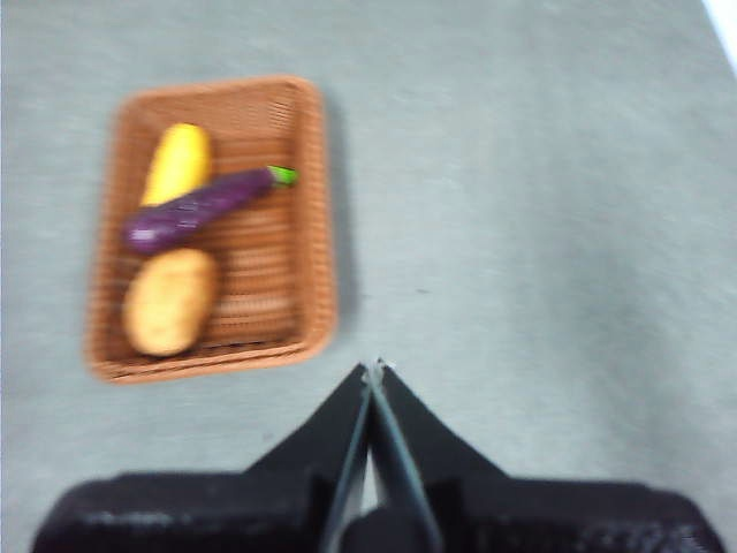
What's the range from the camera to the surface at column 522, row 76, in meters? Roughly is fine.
Approximately 0.58 meters.

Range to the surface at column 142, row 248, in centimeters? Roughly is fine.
The depth is 42 centimeters.

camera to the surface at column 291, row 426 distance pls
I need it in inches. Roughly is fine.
The surface at column 291, row 426 sits about 17 inches away.

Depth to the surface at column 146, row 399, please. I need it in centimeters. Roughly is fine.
The camera is 45 centimeters from the surface at column 146, row 399.

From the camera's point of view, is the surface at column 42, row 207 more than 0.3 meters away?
Yep.

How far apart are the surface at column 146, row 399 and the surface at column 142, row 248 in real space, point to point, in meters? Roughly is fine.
About 0.13 meters apart.

